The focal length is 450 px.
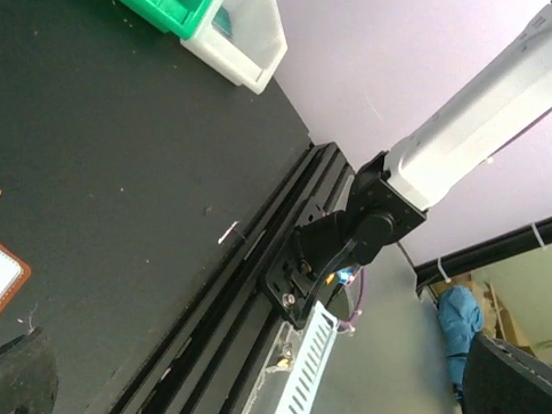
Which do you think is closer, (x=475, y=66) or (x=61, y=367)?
(x=61, y=367)

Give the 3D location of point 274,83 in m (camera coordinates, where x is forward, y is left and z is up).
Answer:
(0.666, 0.003, 0.184)

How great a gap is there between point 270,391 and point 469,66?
0.539 metres

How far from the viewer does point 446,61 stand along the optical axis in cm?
66.8

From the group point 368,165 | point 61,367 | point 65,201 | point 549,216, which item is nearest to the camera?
point 61,367

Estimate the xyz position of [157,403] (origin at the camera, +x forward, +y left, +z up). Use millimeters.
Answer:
(300, 80, -133)

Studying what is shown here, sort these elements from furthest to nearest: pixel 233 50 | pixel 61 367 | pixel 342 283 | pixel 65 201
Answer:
1. pixel 342 283
2. pixel 233 50
3. pixel 65 201
4. pixel 61 367

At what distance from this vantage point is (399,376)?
1.962 ft

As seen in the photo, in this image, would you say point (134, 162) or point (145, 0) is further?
point (145, 0)

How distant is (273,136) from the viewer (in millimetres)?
595

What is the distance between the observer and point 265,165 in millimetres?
546

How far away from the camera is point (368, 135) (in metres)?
0.756

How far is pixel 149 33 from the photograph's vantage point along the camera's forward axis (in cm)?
46.2

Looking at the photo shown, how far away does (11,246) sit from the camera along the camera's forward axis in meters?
0.258

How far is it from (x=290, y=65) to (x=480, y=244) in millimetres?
439

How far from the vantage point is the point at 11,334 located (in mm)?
240

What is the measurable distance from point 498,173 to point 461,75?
0.546 ft

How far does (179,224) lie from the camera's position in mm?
383

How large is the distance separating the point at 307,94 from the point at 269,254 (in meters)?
0.376

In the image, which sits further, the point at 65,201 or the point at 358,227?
the point at 358,227

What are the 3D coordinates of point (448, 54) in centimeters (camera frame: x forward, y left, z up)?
(66.3, -25.4, 22.5)

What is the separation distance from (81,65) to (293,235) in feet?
0.885

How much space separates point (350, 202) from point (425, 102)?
34.8cm
